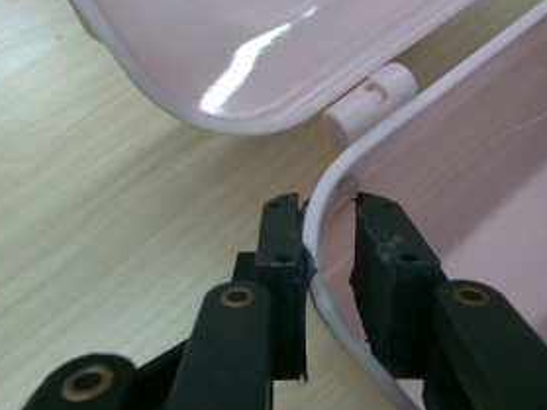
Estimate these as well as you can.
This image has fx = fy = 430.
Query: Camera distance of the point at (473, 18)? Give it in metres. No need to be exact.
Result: Approximately 0.26 m.
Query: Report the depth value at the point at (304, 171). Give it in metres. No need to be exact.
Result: 0.23 m or so.
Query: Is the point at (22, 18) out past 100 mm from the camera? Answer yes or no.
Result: Yes.
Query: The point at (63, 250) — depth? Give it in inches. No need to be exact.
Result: The point at (63, 250) sits about 8 in away.
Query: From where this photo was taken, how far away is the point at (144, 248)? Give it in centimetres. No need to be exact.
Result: Roughly 21 cm from the viewpoint.
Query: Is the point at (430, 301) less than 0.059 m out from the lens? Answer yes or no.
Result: No.
